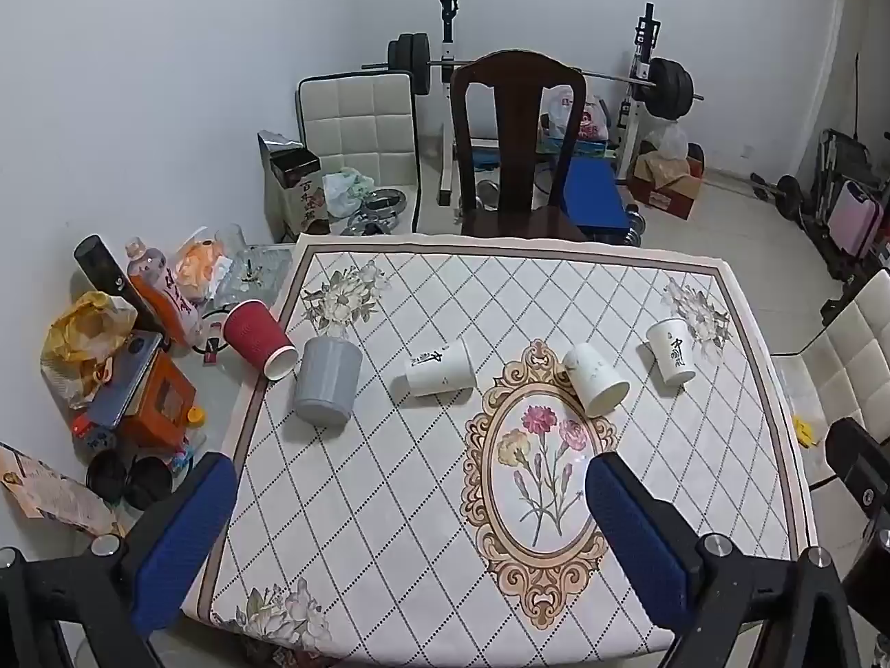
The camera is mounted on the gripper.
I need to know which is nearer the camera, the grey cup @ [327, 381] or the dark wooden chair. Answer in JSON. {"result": "grey cup"}
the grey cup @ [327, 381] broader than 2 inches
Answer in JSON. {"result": true}
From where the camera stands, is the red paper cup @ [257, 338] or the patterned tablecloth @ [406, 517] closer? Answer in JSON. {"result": "patterned tablecloth"}
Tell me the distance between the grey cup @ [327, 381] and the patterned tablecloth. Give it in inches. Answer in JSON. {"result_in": 7.9}
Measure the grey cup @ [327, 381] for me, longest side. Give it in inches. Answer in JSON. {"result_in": 4.8}
